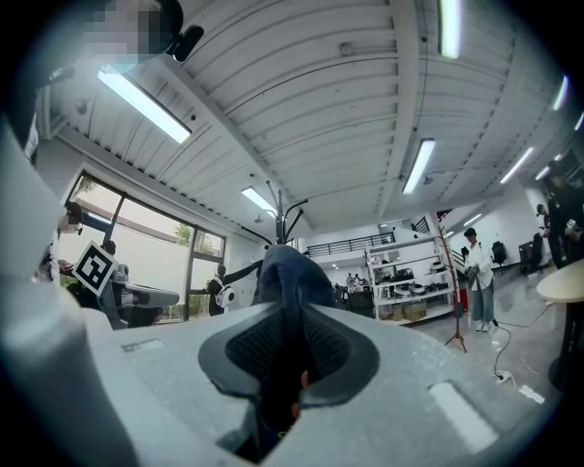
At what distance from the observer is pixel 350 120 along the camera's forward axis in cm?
124.1

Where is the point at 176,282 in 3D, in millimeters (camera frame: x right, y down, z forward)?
(-2410, 956, 2220)

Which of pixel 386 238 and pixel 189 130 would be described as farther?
pixel 386 238

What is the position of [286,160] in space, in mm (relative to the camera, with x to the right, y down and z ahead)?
(-122, -1066, 1819)

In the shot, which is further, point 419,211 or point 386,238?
point 386,238

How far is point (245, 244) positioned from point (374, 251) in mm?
3400

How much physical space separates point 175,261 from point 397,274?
21.620ft

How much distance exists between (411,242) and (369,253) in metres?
1.142

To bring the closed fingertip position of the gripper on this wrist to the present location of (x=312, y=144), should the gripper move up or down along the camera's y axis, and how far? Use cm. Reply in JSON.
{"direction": "up", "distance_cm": 122.4}

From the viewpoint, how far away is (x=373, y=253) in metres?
2.883

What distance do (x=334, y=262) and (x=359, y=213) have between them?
3351mm

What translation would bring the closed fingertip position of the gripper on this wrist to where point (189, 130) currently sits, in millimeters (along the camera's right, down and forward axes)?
(-998, -1054, 823)

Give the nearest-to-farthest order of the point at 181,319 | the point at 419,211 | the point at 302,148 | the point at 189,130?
the point at 189,130 → the point at 302,148 → the point at 181,319 → the point at 419,211

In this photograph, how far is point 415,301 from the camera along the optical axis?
210.2 centimetres

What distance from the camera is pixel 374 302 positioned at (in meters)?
2.323

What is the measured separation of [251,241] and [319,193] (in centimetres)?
262.3

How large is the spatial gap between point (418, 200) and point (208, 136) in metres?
4.288

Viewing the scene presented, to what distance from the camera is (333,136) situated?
57.28 inches

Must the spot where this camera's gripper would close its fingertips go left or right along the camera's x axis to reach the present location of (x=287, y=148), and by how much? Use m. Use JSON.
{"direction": "left", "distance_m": 0.081}

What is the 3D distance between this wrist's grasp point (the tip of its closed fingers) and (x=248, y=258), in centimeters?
407.1

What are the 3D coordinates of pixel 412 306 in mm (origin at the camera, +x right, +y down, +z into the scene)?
(2292, 1369, 2002)

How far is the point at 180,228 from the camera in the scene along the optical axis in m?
2.495

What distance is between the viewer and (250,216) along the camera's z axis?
128.36 inches

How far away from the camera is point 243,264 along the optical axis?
313.2cm

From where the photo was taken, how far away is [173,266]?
2.248 metres

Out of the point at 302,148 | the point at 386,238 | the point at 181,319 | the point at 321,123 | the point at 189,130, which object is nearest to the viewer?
the point at 189,130

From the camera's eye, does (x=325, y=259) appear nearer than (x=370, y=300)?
No
